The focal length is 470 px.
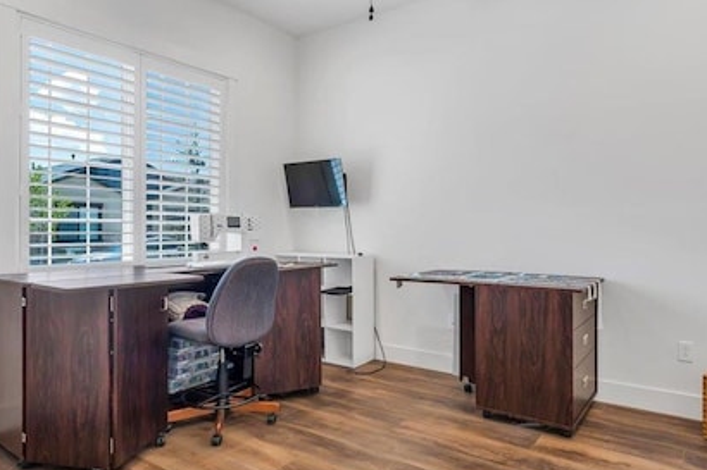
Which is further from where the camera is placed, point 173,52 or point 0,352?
point 173,52

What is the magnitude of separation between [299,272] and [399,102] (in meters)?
1.72

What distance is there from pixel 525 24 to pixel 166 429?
348 cm

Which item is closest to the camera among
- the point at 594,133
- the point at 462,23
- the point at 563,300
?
the point at 563,300

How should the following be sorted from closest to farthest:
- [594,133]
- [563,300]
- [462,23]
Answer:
1. [563,300]
2. [594,133]
3. [462,23]

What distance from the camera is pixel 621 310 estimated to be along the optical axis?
9.39 feet

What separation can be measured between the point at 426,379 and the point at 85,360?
226 centimetres

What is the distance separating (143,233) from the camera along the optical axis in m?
3.64

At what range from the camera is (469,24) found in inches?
139

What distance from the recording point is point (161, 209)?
12.3 ft

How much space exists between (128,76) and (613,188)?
11.3 ft

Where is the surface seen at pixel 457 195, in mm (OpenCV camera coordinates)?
(854, -319, 3647)

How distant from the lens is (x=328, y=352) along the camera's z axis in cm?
419

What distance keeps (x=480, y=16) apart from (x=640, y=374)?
281 centimetres

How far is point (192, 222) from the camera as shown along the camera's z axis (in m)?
3.25

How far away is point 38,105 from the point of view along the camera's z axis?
3086mm

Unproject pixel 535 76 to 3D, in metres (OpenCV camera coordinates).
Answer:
(1.33, -1.15, 3.21)

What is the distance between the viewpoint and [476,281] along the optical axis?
285 centimetres

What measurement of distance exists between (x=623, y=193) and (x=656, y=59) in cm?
87

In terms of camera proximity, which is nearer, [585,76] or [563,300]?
[563,300]

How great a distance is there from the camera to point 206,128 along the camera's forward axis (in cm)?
404

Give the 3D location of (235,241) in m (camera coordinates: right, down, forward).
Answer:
(-0.87, 0.05, 3.72)

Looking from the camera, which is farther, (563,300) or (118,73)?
(118,73)
